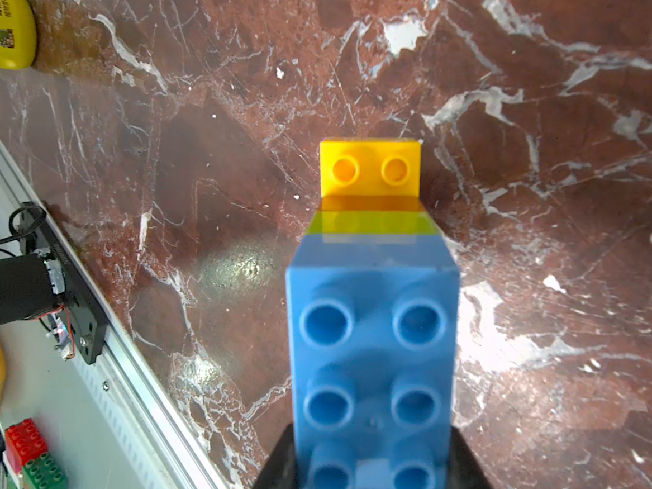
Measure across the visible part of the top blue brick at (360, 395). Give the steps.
Physical size: about 3.1 cm
Edges: (293, 395), (451, 395)
Size in pixels = 451 - 293 = 158 px
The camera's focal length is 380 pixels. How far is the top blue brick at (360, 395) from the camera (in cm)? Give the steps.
Depth = focal length * physical size / size in pixels = 380 * 3.1 / 158 = 7.5 cm
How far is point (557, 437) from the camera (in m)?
0.159
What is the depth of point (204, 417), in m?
0.310
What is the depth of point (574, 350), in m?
0.150
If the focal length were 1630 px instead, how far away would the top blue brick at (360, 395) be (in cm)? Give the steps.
Depth = focal length * physical size / size in pixels = 1630 * 3.1 / 158 = 32.0 cm
